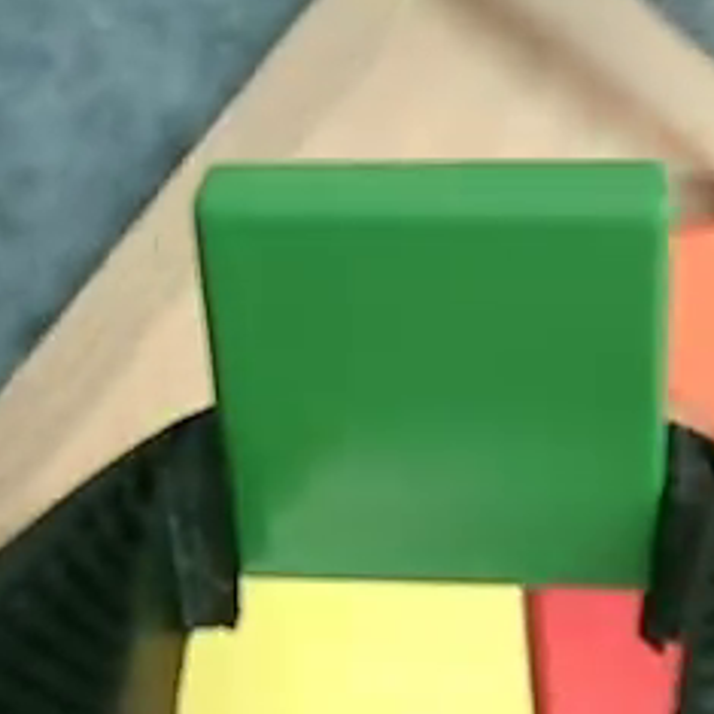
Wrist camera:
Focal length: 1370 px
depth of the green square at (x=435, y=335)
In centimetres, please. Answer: 10.5 cm.
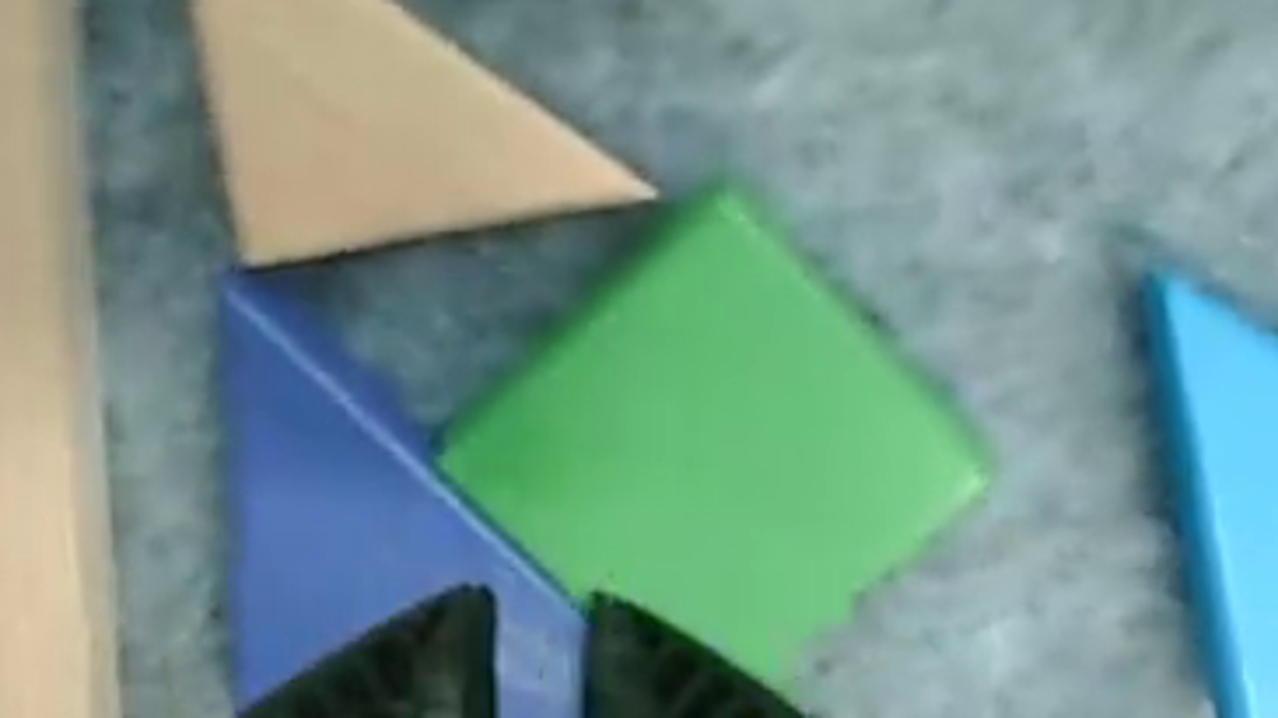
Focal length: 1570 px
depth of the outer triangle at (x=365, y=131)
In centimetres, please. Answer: 12.8 cm.
